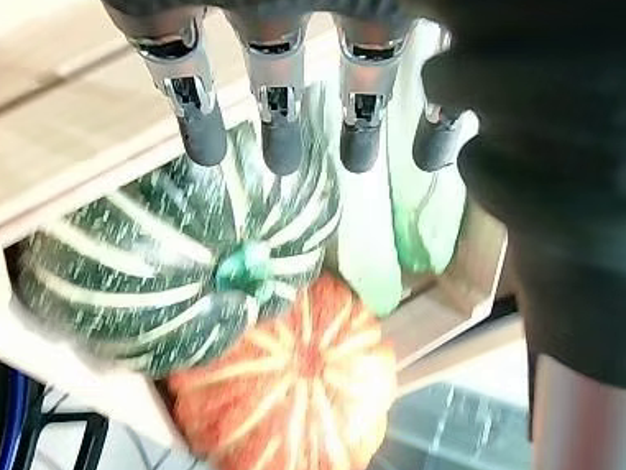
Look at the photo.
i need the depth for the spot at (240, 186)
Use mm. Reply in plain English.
Relative to the camera, the spot at (240, 186) sits at a depth of 291 mm.

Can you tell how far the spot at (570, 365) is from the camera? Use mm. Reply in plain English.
The distance between the lens and the spot at (570, 365) is 61 mm.

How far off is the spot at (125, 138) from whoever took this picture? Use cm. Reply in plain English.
Seen from the camera, the spot at (125, 138) lies at a depth of 22.9 cm.

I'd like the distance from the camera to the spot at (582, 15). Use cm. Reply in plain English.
From the viewpoint of this photo, the spot at (582, 15) is 4.4 cm away.

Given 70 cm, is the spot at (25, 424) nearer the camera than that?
Yes

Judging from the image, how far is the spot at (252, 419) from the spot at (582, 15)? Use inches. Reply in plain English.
The distance from the spot at (252, 419) to the spot at (582, 15) is 16.0 in.

